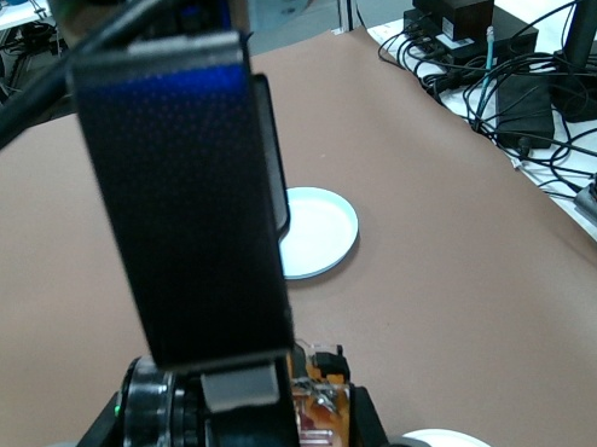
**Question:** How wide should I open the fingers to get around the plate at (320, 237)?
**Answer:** 10.5 cm.

